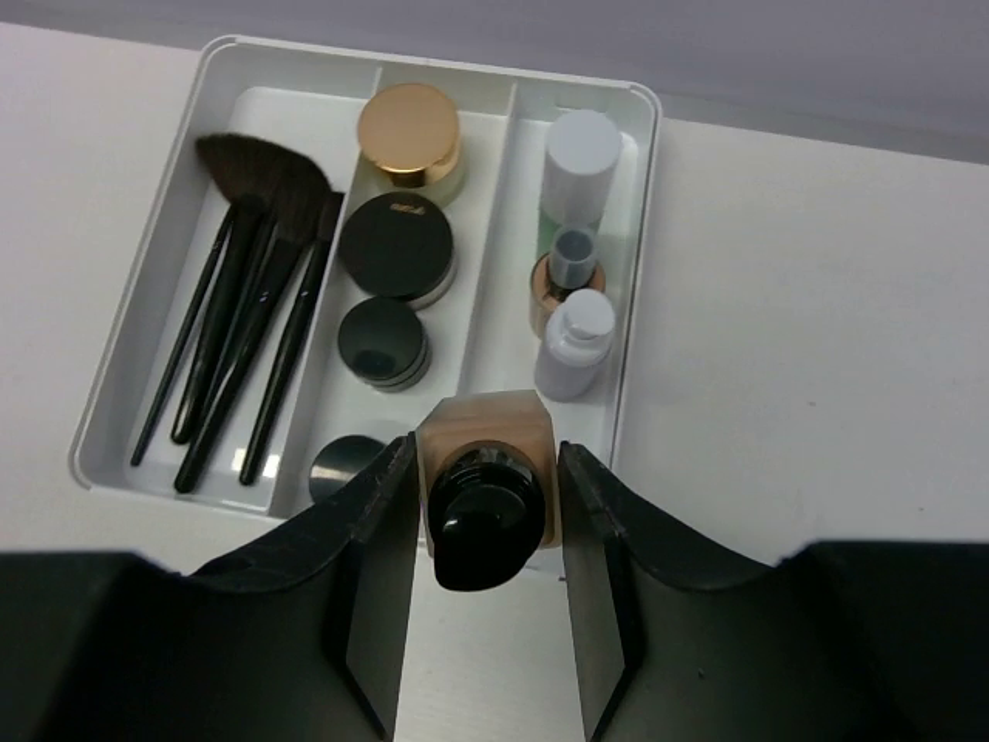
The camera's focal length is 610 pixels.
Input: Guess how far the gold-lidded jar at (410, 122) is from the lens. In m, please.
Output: Around 0.329 m.
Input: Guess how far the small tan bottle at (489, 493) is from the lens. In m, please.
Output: Around 0.110 m.
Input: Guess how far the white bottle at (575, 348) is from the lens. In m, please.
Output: Around 0.252 m.
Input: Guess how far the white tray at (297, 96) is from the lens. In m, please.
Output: Around 0.389 m.
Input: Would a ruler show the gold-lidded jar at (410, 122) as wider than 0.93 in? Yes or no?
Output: Yes.
